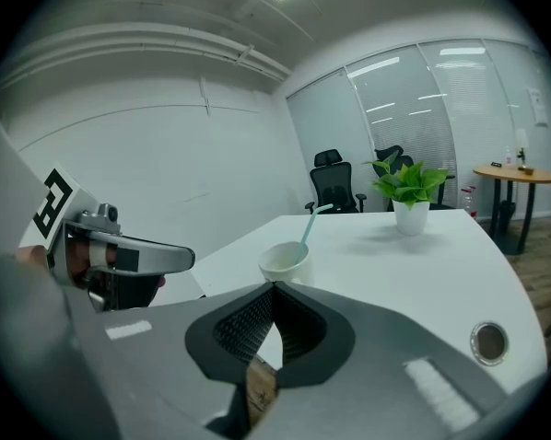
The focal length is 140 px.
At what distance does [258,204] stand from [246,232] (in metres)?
0.406

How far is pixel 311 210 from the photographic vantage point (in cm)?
153.7

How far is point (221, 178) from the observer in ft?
5.003

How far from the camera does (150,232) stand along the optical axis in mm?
1045

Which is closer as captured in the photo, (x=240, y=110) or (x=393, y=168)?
(x=393, y=168)

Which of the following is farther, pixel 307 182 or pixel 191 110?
pixel 307 182

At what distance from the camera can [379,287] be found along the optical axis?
0.661ft

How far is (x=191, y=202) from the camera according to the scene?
130.7cm

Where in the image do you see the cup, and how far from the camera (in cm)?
(284, 260), 30.1 cm

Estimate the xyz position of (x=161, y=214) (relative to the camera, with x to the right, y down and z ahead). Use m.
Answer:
(-1.076, -0.044, 1.116)

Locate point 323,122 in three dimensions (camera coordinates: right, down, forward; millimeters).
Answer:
(718, -1456, 1767)

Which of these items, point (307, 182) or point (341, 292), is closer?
point (341, 292)

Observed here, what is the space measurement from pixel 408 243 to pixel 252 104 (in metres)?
2.501

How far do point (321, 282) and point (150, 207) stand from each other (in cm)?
149.2

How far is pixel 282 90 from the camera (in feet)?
6.214

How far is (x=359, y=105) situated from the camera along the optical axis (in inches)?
52.32

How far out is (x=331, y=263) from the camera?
1.034ft

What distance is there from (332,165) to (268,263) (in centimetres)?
167.1
